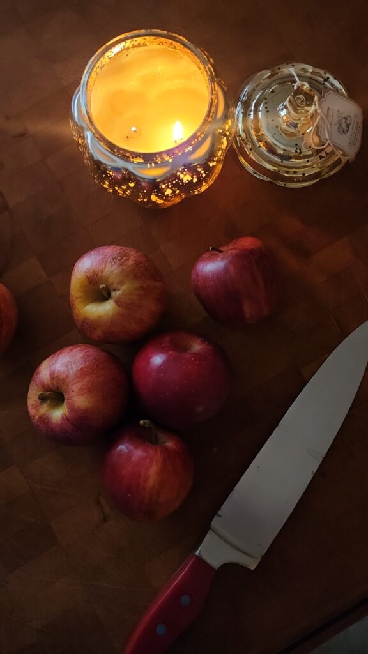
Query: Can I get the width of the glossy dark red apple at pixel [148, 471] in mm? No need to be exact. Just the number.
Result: 71
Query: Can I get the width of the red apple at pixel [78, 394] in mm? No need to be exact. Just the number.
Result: 76
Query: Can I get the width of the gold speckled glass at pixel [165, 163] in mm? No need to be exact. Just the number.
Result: 111
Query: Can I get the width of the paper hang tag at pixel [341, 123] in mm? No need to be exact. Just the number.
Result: 33
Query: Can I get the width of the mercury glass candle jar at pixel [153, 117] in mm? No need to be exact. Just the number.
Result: 114
